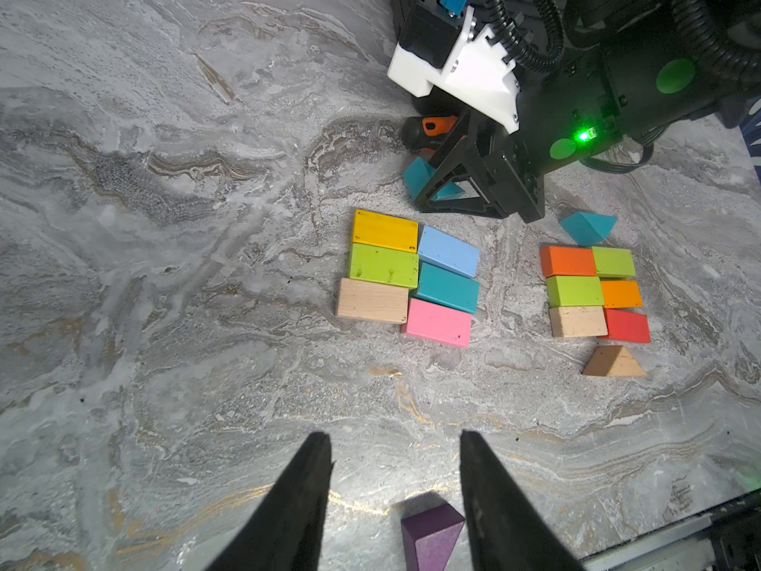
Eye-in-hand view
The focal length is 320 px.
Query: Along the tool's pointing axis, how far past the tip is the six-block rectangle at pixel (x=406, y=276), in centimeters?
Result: Close to 18.6 cm.
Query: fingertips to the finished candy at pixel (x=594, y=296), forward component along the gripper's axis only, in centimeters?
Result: I'd say 22.9 cm.
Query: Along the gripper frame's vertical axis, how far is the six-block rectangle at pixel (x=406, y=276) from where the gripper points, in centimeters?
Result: Shift 4.4 cm down.
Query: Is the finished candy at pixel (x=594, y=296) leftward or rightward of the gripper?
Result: Pretty sure it's right.
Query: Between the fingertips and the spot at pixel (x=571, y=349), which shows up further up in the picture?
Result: The spot at pixel (x=571, y=349) is further up in the picture.
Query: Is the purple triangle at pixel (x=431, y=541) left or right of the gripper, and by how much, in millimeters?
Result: It's 25 mm to the right.
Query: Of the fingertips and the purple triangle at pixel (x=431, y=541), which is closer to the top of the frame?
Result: The fingertips are nearer the top of the frame than the purple triangle at pixel (x=431, y=541).
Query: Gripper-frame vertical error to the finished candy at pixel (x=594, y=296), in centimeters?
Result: Go 8.9 cm down.
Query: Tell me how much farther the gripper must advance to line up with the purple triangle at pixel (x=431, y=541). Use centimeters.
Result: Approximately 5.8 cm.
